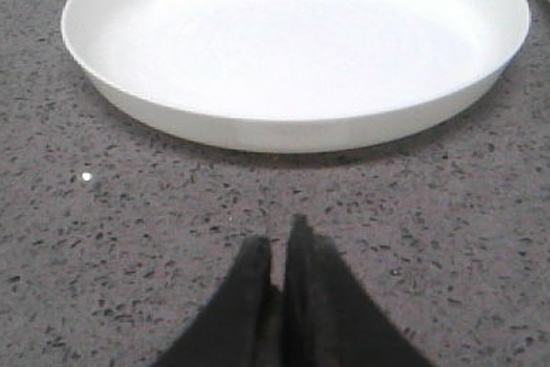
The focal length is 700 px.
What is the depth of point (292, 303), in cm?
10.6
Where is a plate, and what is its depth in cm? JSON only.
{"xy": [294, 37], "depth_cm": 30.2}
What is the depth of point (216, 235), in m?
0.198
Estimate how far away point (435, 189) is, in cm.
21.3
